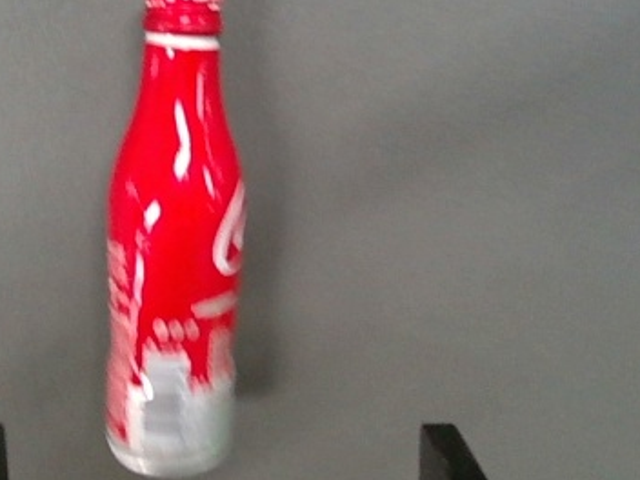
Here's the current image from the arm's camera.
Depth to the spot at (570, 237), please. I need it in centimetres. 31.6
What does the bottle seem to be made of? Shiny metal, perhaps aluminum
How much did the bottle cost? I can't tell the bottle's price from the photo.
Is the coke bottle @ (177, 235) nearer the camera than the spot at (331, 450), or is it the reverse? coke bottle @ (177, 235)
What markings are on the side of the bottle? White lettering and a pale label patch
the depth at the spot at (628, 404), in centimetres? 34.8
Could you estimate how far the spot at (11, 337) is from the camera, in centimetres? 29.2
